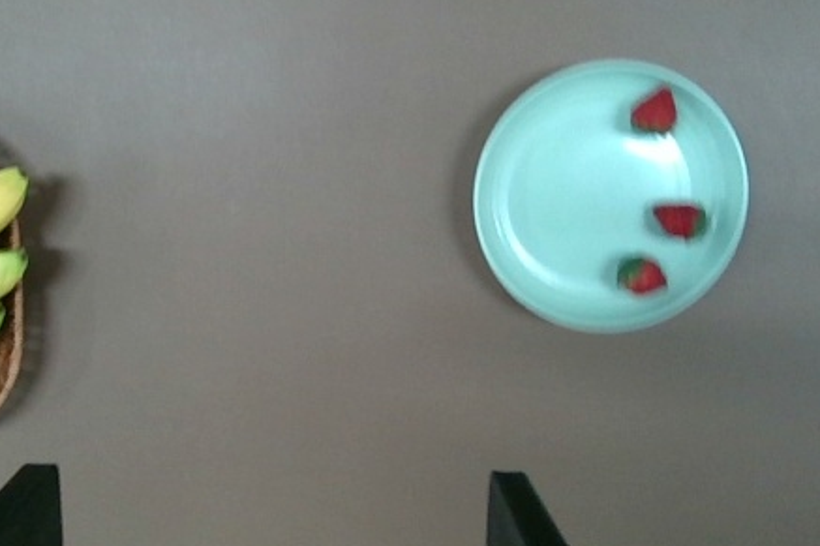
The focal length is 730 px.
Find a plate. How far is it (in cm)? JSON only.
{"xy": [571, 182], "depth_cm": 55.9}
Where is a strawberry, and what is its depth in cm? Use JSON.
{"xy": [655, 115], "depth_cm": 52.4}
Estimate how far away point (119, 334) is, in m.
0.619
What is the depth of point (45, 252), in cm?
61.4
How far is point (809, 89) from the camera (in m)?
0.536
